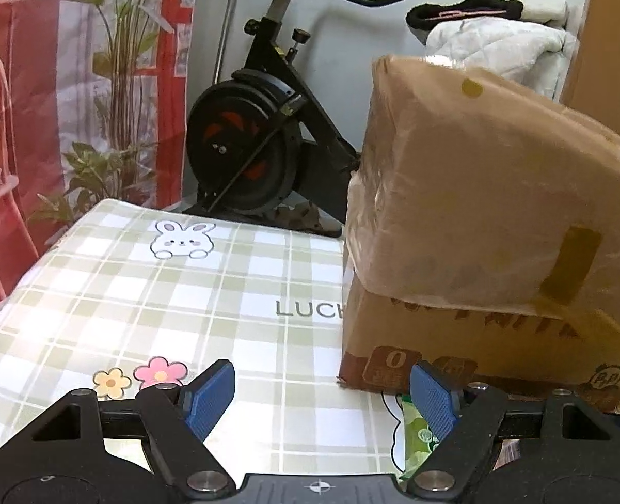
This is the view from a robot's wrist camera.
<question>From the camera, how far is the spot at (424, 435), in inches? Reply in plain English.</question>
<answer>The spot at (424, 435) is at a depth of 9.7 inches.</answer>
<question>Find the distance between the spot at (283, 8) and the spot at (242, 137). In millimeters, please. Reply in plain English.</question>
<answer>Between the spot at (283, 8) and the spot at (242, 137), the distance is 450 millimeters.</answer>
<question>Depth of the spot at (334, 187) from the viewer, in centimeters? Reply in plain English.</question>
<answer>The spot at (334, 187) has a depth from the camera of 122.0 centimeters.</answer>
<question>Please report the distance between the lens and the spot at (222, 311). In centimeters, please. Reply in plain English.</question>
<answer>The camera is separated from the spot at (222, 311) by 34.0 centimeters.</answer>
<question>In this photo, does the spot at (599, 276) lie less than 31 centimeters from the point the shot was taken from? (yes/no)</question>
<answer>yes</answer>
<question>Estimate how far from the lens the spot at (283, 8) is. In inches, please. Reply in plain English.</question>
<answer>Seen from the camera, the spot at (283, 8) lies at a depth of 40.7 inches.</answer>
